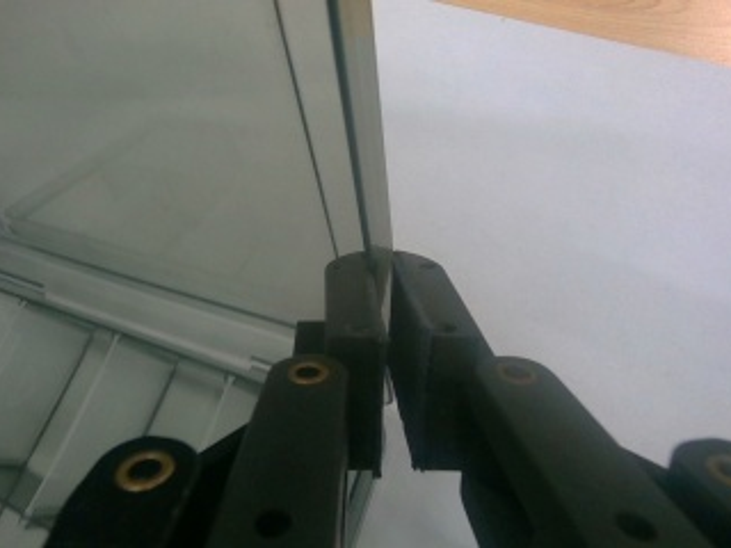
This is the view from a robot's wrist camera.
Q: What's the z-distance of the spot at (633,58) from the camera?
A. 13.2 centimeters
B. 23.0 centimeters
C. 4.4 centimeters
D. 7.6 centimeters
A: B.
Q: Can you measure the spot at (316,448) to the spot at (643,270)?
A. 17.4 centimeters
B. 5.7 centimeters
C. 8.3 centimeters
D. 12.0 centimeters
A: A.
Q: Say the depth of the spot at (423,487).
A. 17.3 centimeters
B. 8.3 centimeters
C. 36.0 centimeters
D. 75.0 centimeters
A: A.
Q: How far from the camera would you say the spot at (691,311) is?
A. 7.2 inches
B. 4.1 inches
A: A.
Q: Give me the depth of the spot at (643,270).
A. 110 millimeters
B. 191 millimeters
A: B.
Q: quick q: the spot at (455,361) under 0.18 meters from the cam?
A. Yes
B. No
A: A.
